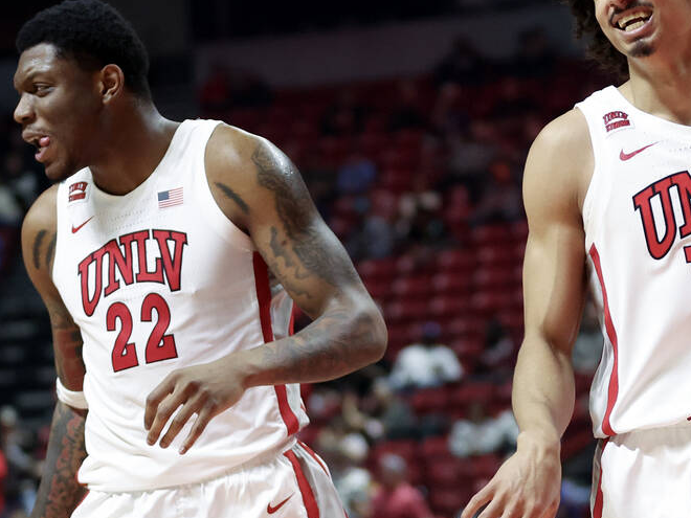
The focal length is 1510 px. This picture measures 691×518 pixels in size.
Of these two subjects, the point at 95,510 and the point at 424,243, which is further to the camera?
the point at 424,243

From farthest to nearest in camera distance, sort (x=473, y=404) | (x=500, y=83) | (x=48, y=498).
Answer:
(x=500, y=83) > (x=473, y=404) > (x=48, y=498)

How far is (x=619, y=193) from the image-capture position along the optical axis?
11.6 ft

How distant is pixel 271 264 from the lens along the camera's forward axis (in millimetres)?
3882

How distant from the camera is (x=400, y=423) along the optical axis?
14.0 m

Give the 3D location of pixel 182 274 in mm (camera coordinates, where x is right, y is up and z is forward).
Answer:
(-416, -41, 3896)

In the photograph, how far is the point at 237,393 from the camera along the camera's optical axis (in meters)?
3.41

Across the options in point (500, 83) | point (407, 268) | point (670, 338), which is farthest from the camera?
point (500, 83)

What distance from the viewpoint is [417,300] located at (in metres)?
16.9

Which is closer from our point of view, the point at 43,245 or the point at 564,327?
the point at 564,327

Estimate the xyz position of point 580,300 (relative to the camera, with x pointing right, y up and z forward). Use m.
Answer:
(0.58, -0.10, 3.69)

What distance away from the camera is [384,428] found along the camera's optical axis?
46.0 feet

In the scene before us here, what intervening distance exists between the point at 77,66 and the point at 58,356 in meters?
0.82

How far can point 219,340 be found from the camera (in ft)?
12.7

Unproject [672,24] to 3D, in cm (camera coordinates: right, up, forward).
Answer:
(80, 58, 366)

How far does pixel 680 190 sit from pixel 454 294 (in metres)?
13.4

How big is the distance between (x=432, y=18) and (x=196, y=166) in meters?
19.1

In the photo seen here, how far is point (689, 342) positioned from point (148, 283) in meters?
1.39

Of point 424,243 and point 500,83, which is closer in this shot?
point 424,243

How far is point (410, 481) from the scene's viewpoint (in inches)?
527

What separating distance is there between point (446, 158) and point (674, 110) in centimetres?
1586

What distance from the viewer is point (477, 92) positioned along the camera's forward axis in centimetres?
2109

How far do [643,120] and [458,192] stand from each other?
1478 centimetres
